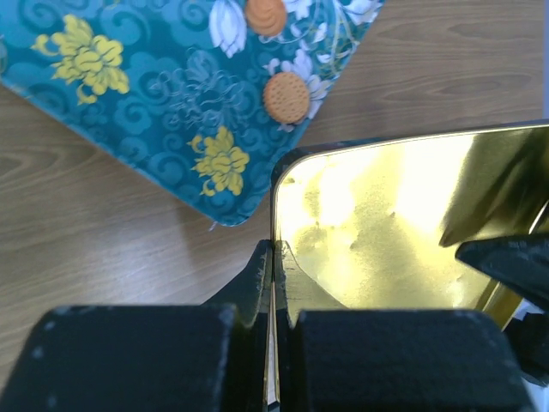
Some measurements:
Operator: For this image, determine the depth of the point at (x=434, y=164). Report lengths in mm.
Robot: 173 mm
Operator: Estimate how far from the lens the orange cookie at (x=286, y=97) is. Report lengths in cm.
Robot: 31.9 cm
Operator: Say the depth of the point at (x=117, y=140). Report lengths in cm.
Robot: 26.4 cm
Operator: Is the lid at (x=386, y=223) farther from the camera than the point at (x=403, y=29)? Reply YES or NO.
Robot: NO
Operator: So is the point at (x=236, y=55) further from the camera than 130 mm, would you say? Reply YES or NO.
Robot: YES
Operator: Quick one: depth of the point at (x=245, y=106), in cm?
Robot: 31.2 cm
